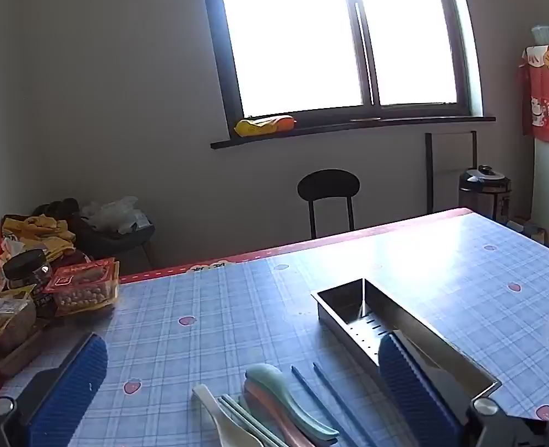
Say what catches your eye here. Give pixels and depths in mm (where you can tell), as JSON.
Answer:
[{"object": "mint-green spoon", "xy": [288, 396], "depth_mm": 330}, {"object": "pink spoon", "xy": [288, 431], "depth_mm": 296}, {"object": "white plastic soup spoon", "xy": [228, 429], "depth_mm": 300}, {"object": "large bright window", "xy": [332, 4]}, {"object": "blue plaid mat", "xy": [200, 296], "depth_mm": 595}]

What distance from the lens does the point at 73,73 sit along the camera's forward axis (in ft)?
3.778

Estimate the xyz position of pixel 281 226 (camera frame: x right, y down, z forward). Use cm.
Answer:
(3.1, 1.4, 150.8)

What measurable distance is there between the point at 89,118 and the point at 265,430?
53.72 inches

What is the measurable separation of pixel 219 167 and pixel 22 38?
1.130 meters

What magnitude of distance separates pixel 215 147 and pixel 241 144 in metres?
0.110

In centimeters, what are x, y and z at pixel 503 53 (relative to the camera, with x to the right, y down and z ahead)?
(137.7, -101.4, 148.8)

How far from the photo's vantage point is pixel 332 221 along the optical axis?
151.6 cm

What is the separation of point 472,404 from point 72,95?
154.4 cm

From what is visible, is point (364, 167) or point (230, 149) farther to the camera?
point (364, 167)

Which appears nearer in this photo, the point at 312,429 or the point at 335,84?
the point at 312,429

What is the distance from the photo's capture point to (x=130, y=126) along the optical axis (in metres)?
1.273

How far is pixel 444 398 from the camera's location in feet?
0.239

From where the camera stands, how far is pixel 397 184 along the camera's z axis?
1593mm

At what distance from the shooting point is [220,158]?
138.5cm

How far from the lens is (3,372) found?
1.194ft

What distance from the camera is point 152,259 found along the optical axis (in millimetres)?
1390

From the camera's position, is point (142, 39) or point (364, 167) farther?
point (364, 167)
